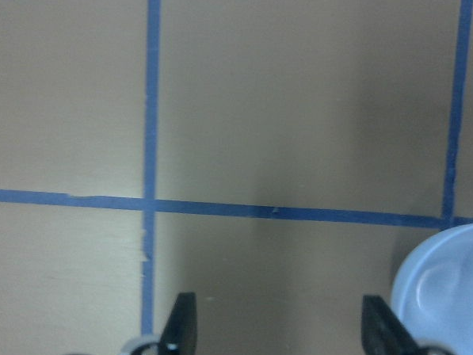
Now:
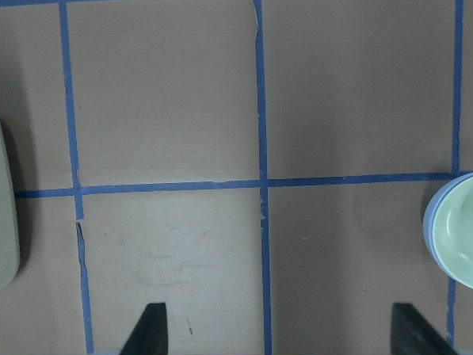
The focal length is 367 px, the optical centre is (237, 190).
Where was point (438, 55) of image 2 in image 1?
[436, 33]
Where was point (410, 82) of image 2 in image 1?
[390, 72]
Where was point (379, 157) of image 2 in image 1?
[333, 182]
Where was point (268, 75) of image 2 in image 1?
[169, 35]
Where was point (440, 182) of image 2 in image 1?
[423, 231]
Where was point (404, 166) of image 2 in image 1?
[369, 201]
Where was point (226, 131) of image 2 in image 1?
[96, 117]
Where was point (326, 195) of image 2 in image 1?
[246, 233]
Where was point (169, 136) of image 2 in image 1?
[3, 114]
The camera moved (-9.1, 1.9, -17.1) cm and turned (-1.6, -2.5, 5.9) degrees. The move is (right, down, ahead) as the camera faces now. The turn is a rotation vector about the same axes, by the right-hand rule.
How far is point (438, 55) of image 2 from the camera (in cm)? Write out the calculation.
Match in image 1: (436, 33)
Lens distortion: small
Corrected for the turn = (436, 33) rotated by (1.6, 2.5, -5.9) degrees = (441, -5)
Shift in y = -5 - 55 = -60 px
Pixels from centre = -5 - 190 = -195 px
Depth = (focal length × move down - pixels from centre × move ahead) / shift = (367 × 1.9 - (-195) × (-17.1)) / (-60) = (697.3 - 3334.5) / (-60) = -2637.2 / (-60) = 44.0 cm
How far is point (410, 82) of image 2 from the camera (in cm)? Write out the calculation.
Match in image 1: (390, 72)
Lens distortion: small
Corrected for the turn = (390, 72) rotated by (1.6, 2.5, -5.9) degrees = (397, 42)
Shift in y = 42 - 82 = -40 px
Pixels from centre = 42 - 190 = -148 px
Depth = (focal length × move down - pixels from centre × move ahead) / shift = (367 × 1.9 - (-148) × (-17.1)) / (-40) = (697.3 - 2530.8) / (-40) = -1833.5 / (-40) = 45.8 cm
